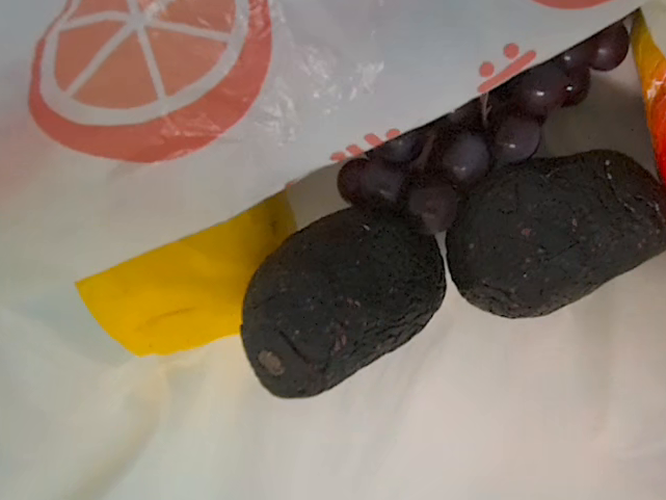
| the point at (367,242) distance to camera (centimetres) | 24.7 |
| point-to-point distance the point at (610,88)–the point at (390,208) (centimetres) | 9.6 |
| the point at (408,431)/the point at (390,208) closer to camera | point at (390,208) |
